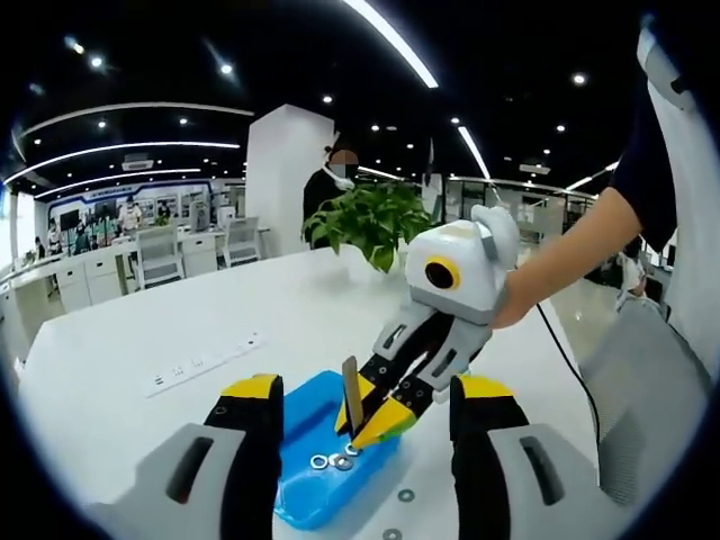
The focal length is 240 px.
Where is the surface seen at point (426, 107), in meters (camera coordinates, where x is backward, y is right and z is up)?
(-3.078, 1.005, 2.630)

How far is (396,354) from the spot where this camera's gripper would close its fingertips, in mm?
62

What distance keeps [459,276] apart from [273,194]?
127.56 inches

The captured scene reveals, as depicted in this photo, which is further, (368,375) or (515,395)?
(515,395)

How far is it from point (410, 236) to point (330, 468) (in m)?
0.61

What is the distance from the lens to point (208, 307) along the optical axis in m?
0.53

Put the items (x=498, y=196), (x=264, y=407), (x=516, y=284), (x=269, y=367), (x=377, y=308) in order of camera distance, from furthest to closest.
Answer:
(x=498, y=196)
(x=377, y=308)
(x=269, y=367)
(x=516, y=284)
(x=264, y=407)

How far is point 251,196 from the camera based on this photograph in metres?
3.22

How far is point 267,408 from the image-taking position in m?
0.07

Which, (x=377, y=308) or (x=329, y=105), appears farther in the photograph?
(x=329, y=105)

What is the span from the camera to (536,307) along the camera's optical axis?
0.56 meters

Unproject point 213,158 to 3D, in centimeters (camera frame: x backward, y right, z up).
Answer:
(-428.7, -355.5, 264.3)

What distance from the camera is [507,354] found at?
0.36 metres

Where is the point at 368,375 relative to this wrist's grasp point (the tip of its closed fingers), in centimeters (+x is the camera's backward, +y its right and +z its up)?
(-5.4, -0.1, -2.1)

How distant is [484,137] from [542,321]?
4.71 m

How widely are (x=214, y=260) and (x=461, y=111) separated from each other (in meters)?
4.16

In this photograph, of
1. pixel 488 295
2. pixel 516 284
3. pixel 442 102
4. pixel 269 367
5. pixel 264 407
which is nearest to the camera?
pixel 264 407

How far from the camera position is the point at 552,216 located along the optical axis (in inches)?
172.21

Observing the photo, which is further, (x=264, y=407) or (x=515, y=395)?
(x=515, y=395)

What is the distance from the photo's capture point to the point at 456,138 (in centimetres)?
405.6

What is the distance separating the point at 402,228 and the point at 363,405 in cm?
56.7

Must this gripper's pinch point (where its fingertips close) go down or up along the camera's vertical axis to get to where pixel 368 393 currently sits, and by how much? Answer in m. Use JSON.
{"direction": "down", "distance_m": 0.030}

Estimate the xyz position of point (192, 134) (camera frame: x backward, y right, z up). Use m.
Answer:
(-3.133, -3.336, 2.647)

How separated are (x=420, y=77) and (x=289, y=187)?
85.83 inches

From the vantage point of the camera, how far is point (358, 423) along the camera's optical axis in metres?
0.14

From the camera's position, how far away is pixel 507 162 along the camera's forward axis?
4548 millimetres

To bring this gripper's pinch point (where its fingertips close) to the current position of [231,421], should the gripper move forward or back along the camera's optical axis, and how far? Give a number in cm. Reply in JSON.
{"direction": "back", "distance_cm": 5.6}
